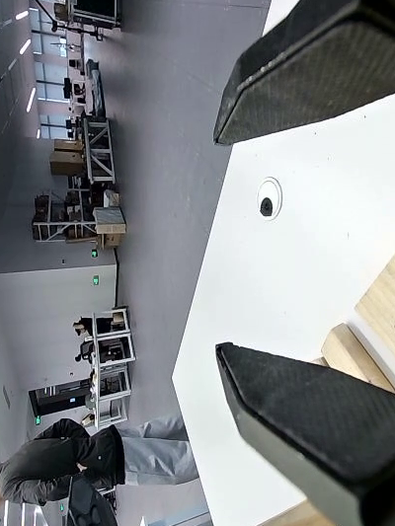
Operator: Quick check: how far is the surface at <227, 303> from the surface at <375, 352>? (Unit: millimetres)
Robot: 297
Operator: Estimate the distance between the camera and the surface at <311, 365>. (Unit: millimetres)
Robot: 86
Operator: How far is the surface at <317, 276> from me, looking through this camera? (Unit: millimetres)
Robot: 338
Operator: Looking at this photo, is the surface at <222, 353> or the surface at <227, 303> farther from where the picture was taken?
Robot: surface at <227, 303>
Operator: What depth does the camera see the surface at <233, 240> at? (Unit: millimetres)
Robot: 514
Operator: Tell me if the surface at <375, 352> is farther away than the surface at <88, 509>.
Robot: yes
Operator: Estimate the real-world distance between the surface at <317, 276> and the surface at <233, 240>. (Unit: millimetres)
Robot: 199
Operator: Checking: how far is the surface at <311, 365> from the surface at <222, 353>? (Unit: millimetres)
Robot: 27
